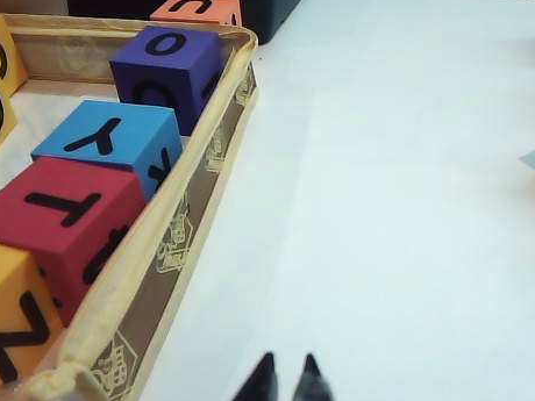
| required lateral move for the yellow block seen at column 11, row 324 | Left. |
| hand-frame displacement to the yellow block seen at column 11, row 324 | 11.4 cm to the left; 6.9 cm down; 7.8 cm forward. |
